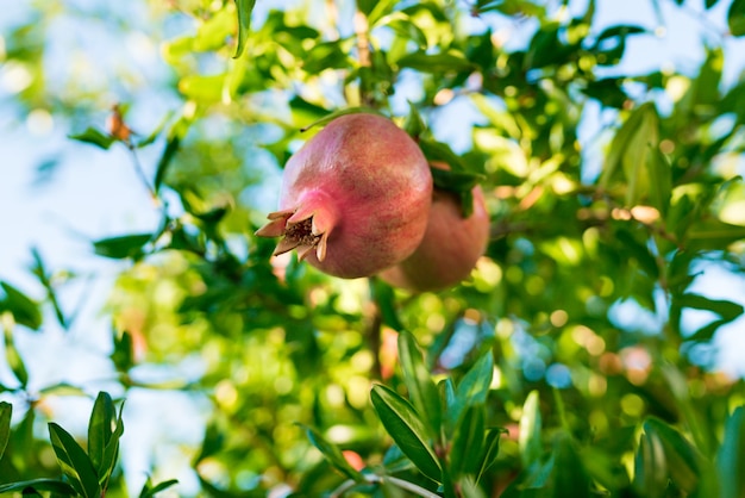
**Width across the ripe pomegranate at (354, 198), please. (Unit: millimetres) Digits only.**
85

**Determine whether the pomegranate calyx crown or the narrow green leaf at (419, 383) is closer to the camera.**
narrow green leaf

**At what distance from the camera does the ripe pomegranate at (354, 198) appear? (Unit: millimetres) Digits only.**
534

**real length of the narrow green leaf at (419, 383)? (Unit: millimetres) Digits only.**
51

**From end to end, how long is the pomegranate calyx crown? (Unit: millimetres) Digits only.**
33

